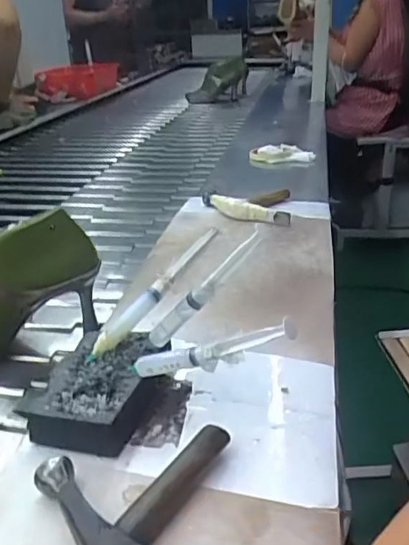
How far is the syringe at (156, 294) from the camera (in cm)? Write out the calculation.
Edges: (86, 360), (217, 230)
Physical span ≈ 17.1 cm
Apparent span = √((217 − 86)² + (360 − 230)²) = 185 px
Focal length ≈ 550 px
Distance = focal length × physical span ÷ apparent span = 550 × 17.1 ÷ 185 = 50.8 cm
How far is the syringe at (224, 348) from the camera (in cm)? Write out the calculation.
Edges: (137, 374), (296, 331)
Physical span ≈ 12.4 cm
Apparent span = √((296 − 137)² + (374 − 331)²) = 165 px
Distance = focal length × physical span ÷ apparent span = 550 × 12.4 ÷ 165 = 41.3 cm
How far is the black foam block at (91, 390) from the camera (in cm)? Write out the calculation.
Edges: (17, 403), (151, 403)
Physical span ≈ 11.5 cm
Apparent span = 151 − 17 = 134 px
Distance = focal length × physical span ÷ apparent span = 550 × 11.5 ÷ 134 = 47.2 cm
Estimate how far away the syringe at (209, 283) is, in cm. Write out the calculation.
Edges: (151, 344), (262, 233)
Physical span ≈ 12.7 cm
Apparent span = √((262 − 151)² + (344 − 233)²) = 157 px
Distance = focal length × physical span ÷ apparent span = 550 × 12.7 ÷ 157 = 44.5 cm
